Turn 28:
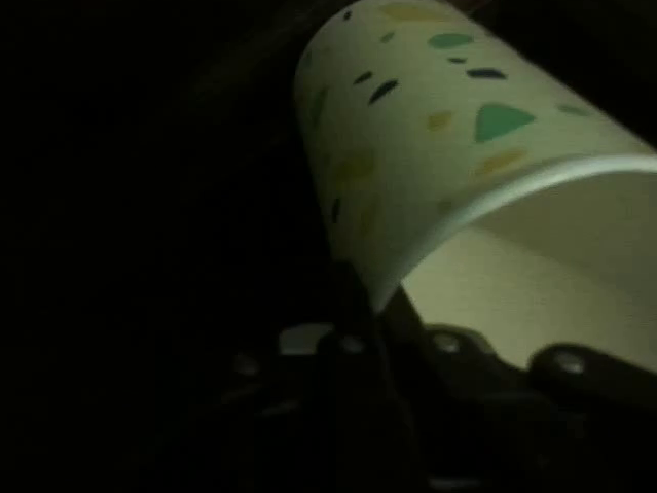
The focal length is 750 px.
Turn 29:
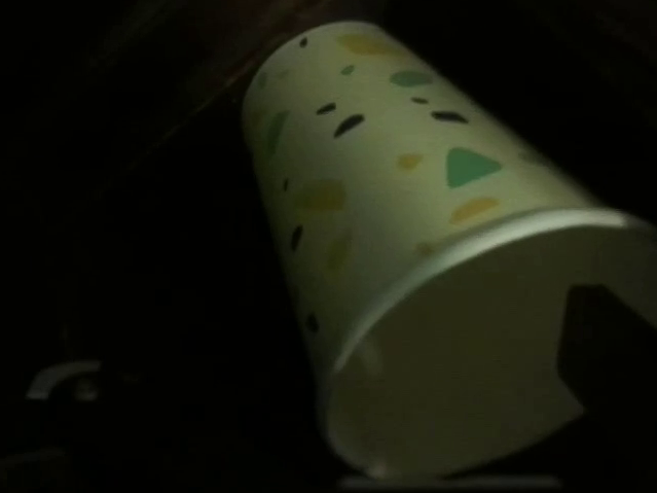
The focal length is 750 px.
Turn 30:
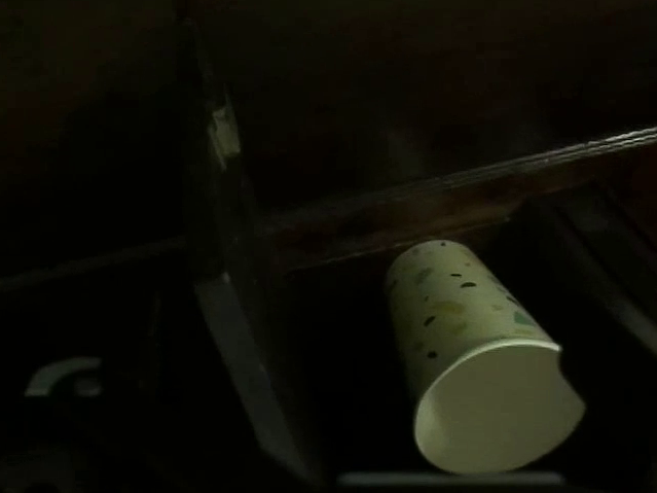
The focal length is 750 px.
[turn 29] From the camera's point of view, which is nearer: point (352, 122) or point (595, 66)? point (595, 66)
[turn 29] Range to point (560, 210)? about 14.5 cm
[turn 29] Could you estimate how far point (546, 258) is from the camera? about 14.7 cm
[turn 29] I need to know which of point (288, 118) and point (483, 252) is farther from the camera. point (288, 118)
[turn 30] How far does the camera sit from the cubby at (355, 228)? about 45.0 cm
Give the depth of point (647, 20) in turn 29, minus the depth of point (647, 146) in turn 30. -30.0 cm
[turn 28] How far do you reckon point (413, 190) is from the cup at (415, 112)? about 2.3 cm
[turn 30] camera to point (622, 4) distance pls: about 40.4 cm
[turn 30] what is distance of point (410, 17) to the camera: about 38.6 cm
